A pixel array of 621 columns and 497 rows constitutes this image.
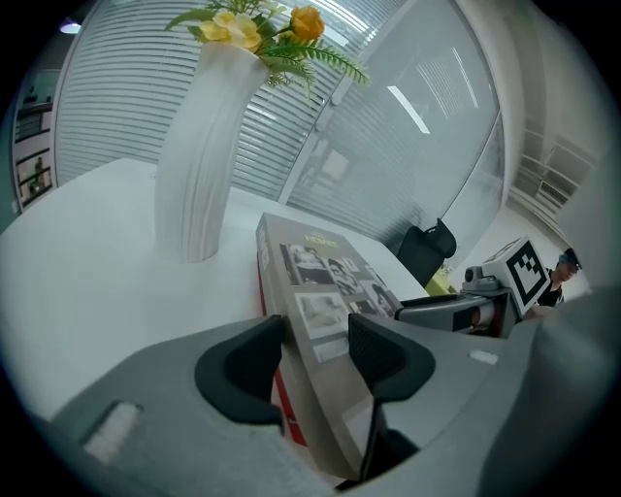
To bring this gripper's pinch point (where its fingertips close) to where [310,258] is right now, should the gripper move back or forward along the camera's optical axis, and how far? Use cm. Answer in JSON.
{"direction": "forward", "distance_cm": 3.2}

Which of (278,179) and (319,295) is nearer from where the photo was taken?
(319,295)

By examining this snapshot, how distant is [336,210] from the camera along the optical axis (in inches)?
23.77

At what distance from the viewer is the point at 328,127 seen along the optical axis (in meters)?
0.392

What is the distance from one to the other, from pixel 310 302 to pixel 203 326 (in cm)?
11.9

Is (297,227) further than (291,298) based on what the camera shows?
Yes

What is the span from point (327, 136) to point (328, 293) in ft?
1.612

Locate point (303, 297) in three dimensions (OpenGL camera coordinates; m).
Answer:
(-0.007, -0.041, -0.110)

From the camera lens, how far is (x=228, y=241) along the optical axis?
0.770 feet

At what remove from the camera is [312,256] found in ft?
0.478

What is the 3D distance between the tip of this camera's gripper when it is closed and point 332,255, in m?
0.068

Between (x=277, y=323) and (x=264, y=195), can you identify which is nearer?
(x=277, y=323)

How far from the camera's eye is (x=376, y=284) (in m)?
0.159

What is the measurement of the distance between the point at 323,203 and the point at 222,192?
459mm

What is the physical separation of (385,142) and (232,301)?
682mm

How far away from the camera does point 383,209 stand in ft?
2.226

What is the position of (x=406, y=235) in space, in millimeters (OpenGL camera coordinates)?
(522, 54, -733)

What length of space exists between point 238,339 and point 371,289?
0.443 feet

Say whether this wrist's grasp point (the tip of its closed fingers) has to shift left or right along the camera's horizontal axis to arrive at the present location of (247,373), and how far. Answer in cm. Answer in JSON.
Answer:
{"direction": "left", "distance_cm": 3.8}

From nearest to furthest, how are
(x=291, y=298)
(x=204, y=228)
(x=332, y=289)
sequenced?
(x=291, y=298) < (x=332, y=289) < (x=204, y=228)

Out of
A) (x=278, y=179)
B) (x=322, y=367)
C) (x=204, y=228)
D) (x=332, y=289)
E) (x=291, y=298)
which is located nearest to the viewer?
(x=322, y=367)

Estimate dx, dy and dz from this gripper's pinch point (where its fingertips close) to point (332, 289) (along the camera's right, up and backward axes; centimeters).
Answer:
(1.0, 1.4, -1.6)

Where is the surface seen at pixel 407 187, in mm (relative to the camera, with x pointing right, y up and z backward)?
(477, 289, -635)

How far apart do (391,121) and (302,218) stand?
512 millimetres

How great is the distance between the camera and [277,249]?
0.431 ft

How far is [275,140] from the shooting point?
1.235ft

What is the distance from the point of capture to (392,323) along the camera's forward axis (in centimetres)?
6.9
